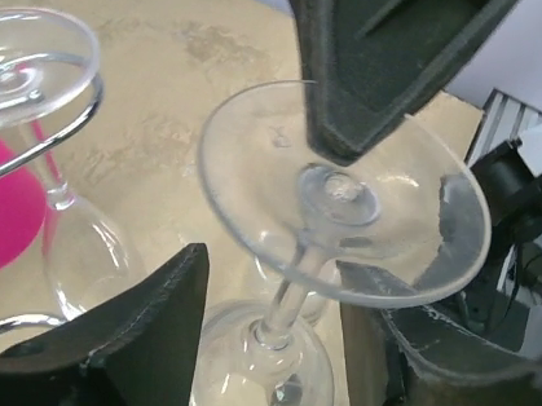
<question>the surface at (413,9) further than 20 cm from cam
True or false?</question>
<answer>false</answer>
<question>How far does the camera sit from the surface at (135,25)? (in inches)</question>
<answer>Somewhere near 28.9 in.</answer>
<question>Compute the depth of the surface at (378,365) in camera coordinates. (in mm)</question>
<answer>About 81 mm.</answer>
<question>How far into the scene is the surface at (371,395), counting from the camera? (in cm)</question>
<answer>About 8.8 cm.</answer>
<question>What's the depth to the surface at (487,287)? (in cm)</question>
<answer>Approximately 55.1 cm.</answer>
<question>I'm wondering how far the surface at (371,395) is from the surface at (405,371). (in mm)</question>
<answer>I get 25 mm.</answer>
